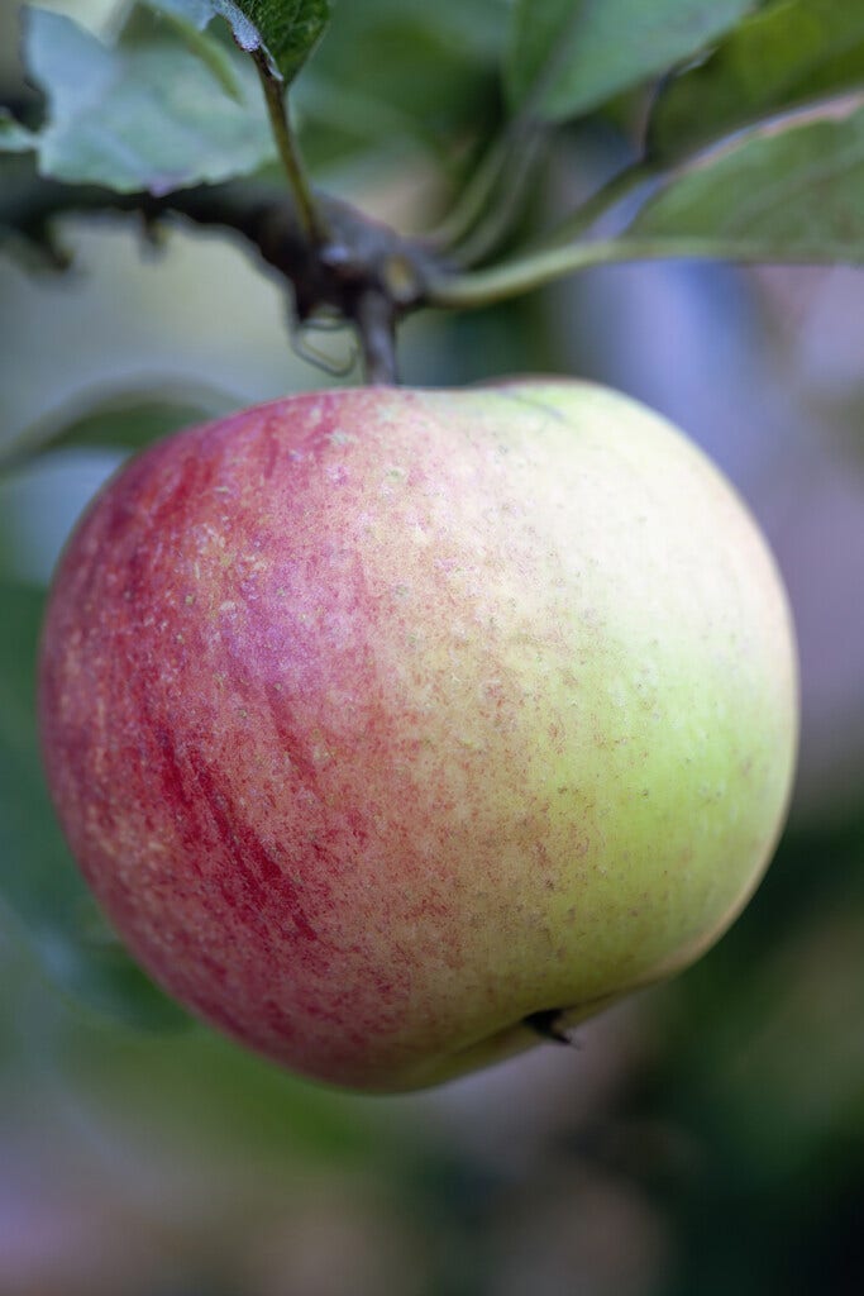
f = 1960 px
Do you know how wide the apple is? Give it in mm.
about 75 mm
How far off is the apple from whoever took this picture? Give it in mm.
about 187 mm
